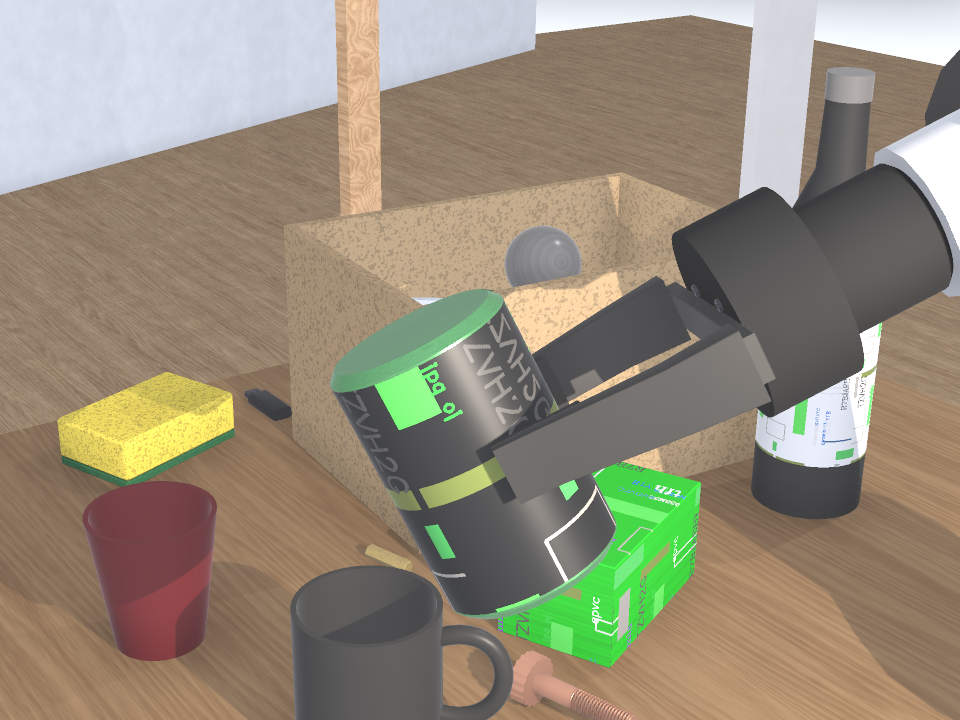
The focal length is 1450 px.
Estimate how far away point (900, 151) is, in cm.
55.2
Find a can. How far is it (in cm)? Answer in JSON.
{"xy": [446, 461], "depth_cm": 52.9}
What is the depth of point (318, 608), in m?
0.765
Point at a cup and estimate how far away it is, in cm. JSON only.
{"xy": [156, 572], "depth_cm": 80.5}
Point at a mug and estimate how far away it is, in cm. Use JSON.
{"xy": [385, 667], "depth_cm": 70.8}
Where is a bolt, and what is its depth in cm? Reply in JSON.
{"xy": [569, 696], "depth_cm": 77.9}
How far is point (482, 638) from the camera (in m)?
0.734
